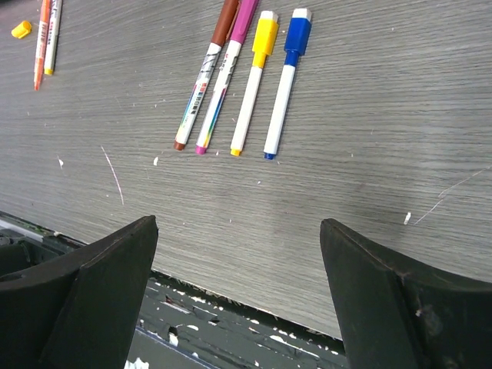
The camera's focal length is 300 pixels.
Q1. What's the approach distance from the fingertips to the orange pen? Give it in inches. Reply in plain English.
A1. In the gripper's forward direction, the gap from the tips to the orange pen measures 12.6 in.

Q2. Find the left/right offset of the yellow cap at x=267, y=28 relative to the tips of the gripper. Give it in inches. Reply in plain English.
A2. The left-right offset of the yellow cap at x=267, y=28 with respect to the end effector is 0.8 in right.

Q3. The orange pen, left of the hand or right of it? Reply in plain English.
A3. Relative to the end effector, the orange pen falls on the left.

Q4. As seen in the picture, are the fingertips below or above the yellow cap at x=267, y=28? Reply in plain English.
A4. In the picture, the fingertips are below the yellow cap at x=267, y=28.

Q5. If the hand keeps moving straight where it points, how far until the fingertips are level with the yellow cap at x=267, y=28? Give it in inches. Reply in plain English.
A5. In the pointing direction, the distance still to close between the jaws and the yellow cap at x=267, y=28 is 6.2 in.

